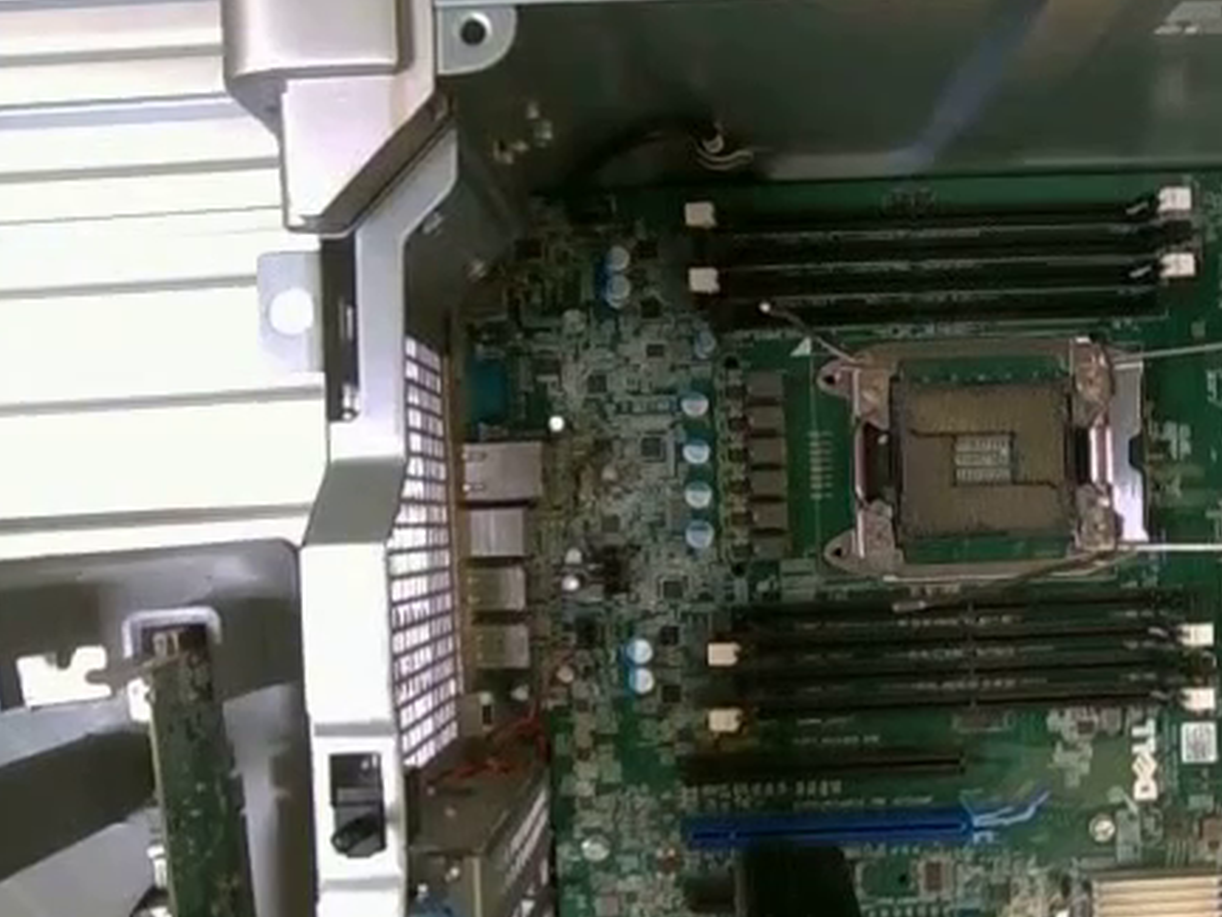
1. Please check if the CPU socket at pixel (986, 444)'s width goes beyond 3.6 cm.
Yes.
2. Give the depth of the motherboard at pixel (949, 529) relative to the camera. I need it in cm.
Its depth is about 35.5 cm.
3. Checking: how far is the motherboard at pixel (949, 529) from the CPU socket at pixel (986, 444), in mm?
30 mm
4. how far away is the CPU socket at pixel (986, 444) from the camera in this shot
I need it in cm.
Roughly 35.6 cm from the viewpoint.
